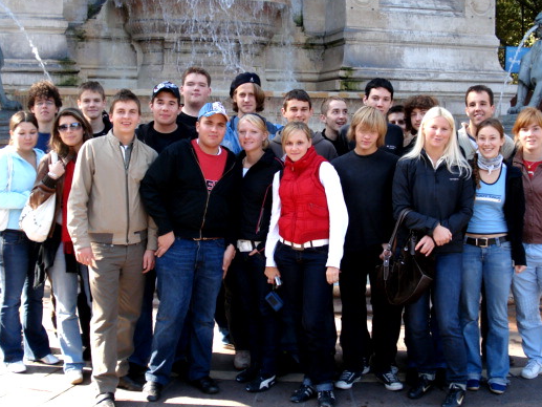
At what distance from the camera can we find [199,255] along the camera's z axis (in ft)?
14.6

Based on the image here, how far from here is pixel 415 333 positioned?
4491mm

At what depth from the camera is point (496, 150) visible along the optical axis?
4485 millimetres

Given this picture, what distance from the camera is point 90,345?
474 cm

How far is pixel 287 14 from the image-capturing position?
46.4 feet

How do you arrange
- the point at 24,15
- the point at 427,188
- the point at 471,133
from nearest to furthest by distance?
1. the point at 427,188
2. the point at 471,133
3. the point at 24,15

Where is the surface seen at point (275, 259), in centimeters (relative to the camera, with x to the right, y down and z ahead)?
(3, 37, 448)

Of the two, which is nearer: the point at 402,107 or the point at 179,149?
the point at 179,149

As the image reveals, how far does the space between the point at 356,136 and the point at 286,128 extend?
484mm

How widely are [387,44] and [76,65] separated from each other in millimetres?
6430

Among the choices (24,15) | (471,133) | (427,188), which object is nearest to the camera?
(427,188)

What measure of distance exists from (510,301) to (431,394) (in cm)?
232

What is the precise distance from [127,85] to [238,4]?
9.11ft

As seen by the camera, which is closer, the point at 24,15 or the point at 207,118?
the point at 207,118

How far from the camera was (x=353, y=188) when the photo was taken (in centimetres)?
452

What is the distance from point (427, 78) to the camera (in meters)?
14.4

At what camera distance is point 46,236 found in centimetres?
455

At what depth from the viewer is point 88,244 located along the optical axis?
4.23m

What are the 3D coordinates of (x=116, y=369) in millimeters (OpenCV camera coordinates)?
(-1004, 1083, 4407)

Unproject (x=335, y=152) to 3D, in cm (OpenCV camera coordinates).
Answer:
(49, -39, 506)

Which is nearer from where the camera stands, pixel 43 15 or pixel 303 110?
pixel 303 110

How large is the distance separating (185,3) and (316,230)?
31.5 ft

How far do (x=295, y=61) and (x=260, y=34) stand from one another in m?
1.22
